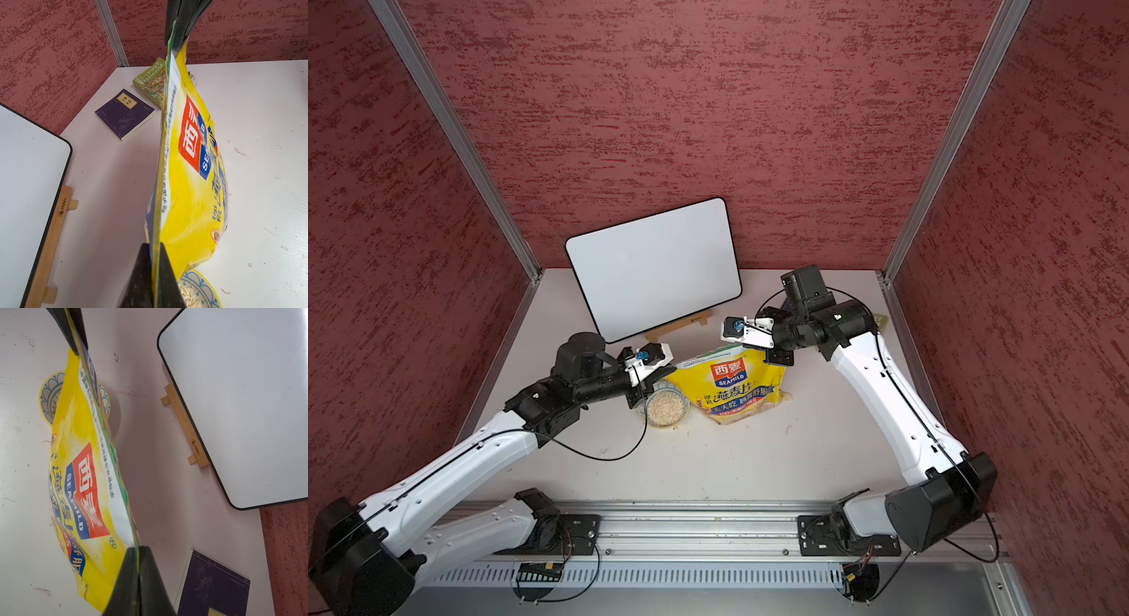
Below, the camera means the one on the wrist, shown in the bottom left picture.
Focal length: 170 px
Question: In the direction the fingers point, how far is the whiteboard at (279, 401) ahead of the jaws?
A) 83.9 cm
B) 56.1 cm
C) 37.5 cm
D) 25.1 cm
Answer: D) 25.1 cm

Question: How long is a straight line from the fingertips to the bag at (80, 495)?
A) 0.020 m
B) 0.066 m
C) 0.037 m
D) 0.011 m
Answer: B) 0.066 m

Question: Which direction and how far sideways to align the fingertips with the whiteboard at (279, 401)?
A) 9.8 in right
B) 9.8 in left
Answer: A) 9.8 in right

